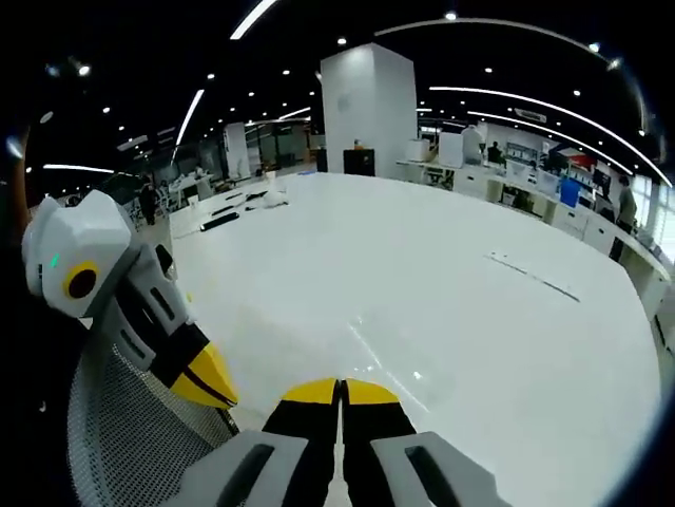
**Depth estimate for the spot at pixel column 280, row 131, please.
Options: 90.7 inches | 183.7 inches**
183.7 inches

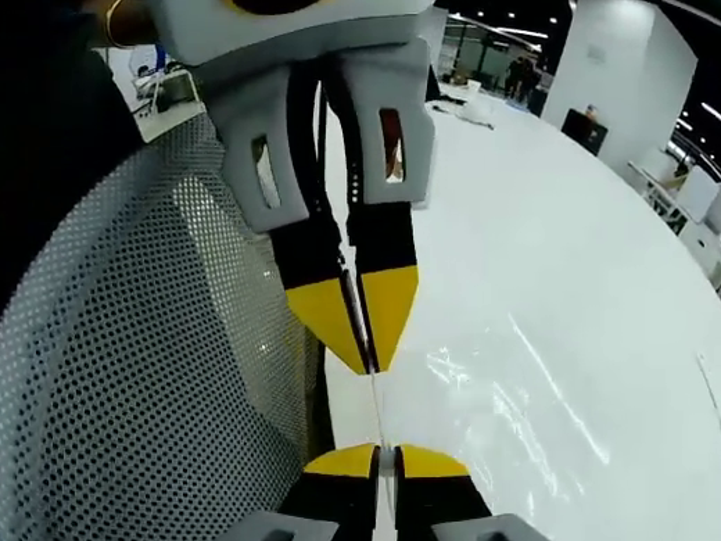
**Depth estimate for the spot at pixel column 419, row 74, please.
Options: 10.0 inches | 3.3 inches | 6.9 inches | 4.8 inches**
3.3 inches

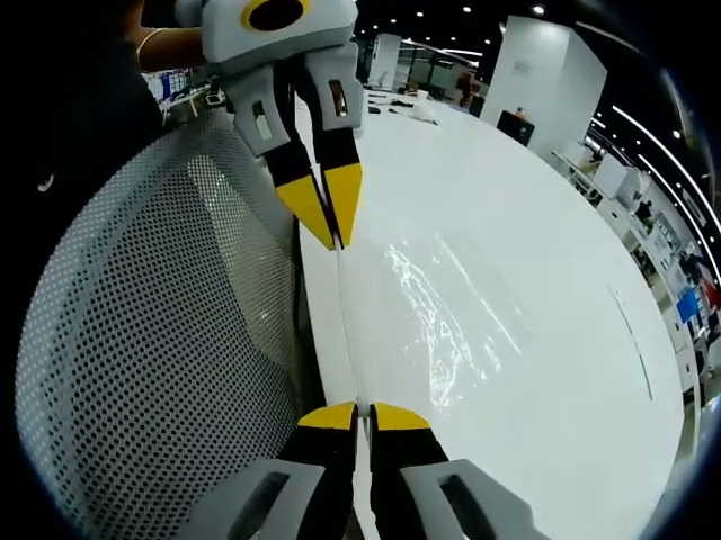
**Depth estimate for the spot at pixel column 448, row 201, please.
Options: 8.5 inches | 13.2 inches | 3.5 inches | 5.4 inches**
13.2 inches

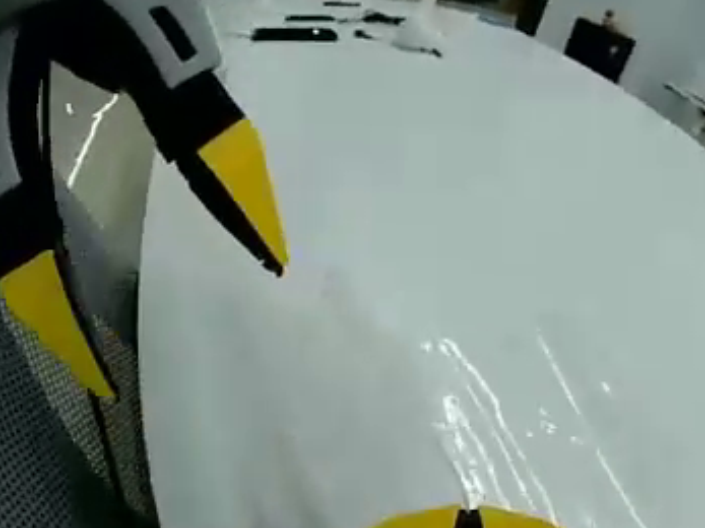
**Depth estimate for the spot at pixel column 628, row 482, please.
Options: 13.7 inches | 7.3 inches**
7.3 inches

